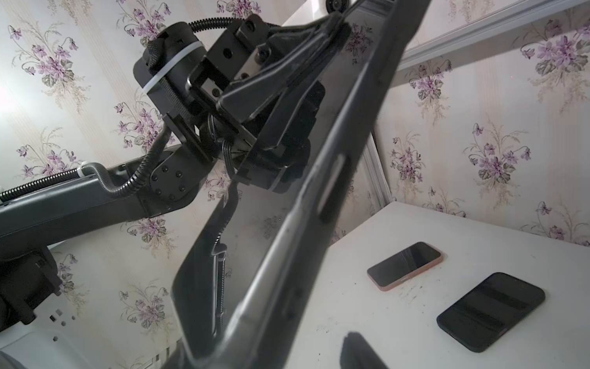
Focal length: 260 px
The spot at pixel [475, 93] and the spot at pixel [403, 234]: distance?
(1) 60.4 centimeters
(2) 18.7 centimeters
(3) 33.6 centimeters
3
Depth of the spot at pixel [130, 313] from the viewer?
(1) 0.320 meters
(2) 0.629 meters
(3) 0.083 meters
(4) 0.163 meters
2
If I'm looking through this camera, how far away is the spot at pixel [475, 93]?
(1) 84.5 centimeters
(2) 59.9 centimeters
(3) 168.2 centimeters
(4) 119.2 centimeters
2
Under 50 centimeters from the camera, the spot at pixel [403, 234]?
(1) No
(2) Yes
1
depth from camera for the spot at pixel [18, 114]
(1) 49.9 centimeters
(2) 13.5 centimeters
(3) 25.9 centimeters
1
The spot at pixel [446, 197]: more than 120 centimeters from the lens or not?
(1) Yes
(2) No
2
